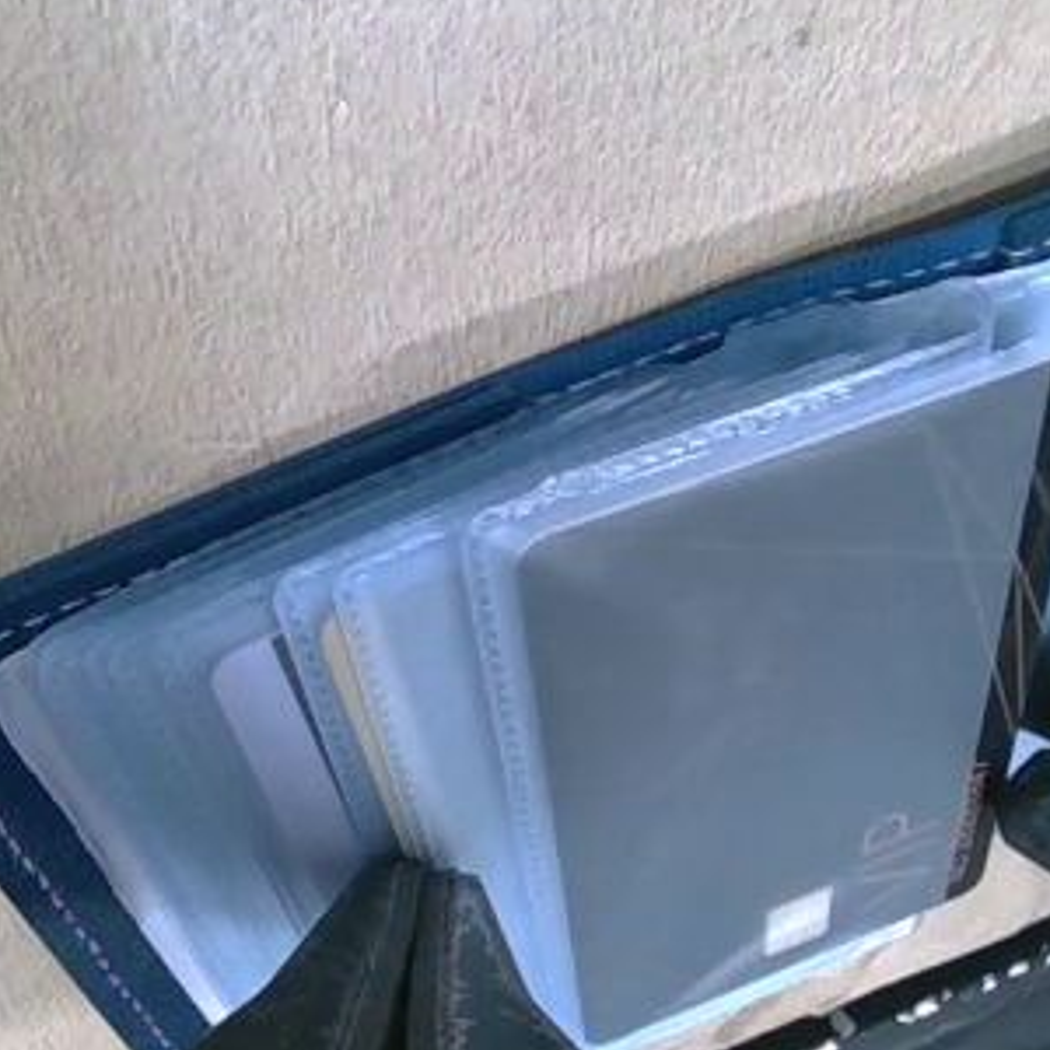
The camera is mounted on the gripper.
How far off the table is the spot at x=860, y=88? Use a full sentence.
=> Measured up from the table, the spot at x=860, y=88 is at 0 mm.
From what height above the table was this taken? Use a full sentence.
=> The lens's height over the table is 94 mm.
